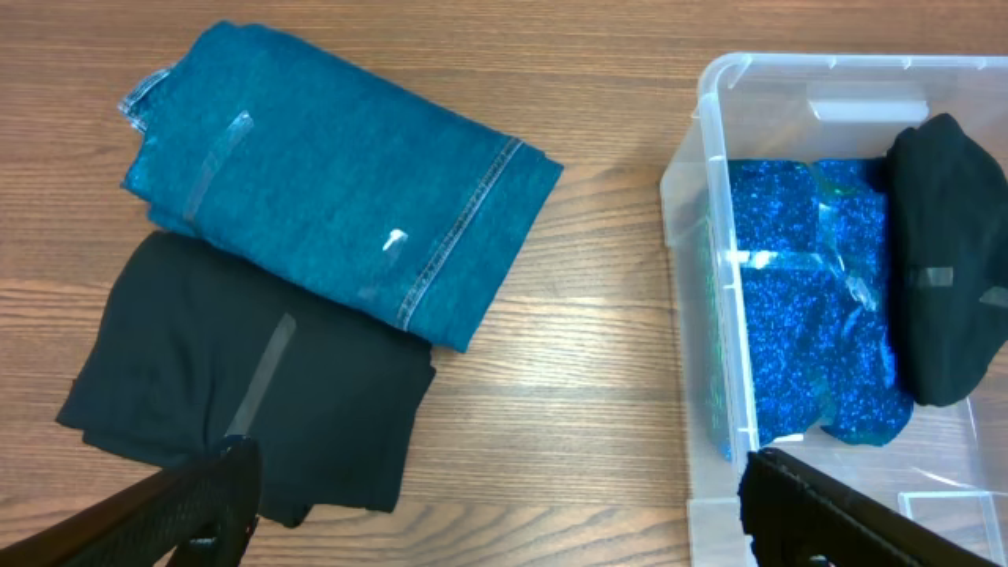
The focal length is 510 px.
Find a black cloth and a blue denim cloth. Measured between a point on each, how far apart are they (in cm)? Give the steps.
Black cloth: pixel (197, 306), depth ≈ 37.1 cm
Blue denim cloth: pixel (303, 164), depth ≈ 38.1 cm
Difference in the image plane ≈ 12.9 cm
Depth difference = 38.1 - 37.1 = 1.0 cm
Total distance = √(difference in the image plane² + depth difference²) = √(12.9² + 1.0²) = 12.9 cm
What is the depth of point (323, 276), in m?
0.376
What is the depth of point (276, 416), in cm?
36.2
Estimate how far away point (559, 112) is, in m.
0.464
